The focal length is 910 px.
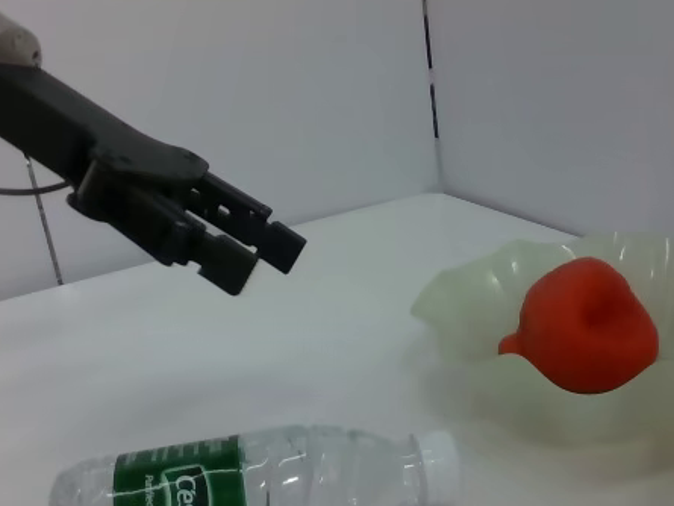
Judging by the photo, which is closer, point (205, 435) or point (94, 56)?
point (205, 435)

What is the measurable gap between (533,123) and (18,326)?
1.518 feet

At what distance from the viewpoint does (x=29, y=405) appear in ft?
1.970

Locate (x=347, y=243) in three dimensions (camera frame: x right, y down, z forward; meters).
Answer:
(0.010, -0.009, 0.847)

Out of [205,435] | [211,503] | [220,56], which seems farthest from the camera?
[220,56]

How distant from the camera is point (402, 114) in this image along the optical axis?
3.060ft

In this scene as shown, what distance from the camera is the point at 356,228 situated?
2.924ft

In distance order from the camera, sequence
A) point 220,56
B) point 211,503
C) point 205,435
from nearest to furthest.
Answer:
point 211,503 → point 205,435 → point 220,56

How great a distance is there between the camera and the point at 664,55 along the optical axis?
64.4 centimetres

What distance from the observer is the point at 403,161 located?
0.952 meters

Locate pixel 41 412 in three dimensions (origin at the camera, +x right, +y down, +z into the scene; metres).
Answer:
(-0.187, 0.102, 0.586)

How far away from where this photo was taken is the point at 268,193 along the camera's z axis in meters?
0.900

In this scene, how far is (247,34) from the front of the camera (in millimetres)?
843

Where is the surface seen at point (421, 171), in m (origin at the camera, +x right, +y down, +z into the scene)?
(0.089, -0.085, 0.966)

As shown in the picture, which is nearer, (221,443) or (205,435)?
(221,443)

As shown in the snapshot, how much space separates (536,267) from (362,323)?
5.47 inches

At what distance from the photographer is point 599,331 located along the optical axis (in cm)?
49.8

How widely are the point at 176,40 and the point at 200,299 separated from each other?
235mm

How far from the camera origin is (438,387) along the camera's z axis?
1.799 ft

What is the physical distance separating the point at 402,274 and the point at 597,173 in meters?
0.177

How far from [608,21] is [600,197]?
0.460ft

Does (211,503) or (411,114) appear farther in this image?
(411,114)

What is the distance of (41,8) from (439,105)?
0.385 metres
